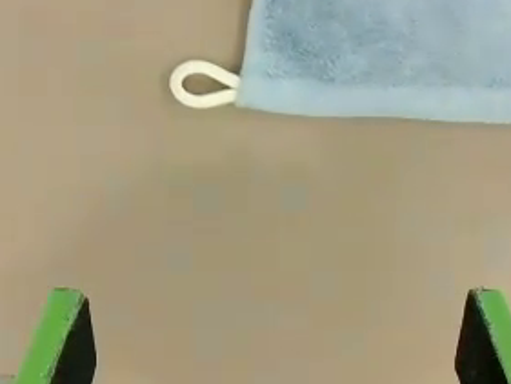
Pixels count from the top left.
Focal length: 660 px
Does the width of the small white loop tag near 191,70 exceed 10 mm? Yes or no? yes
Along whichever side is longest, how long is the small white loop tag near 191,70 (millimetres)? Approximately 32 mm.
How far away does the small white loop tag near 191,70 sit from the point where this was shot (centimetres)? Approximately 30.2 cm.
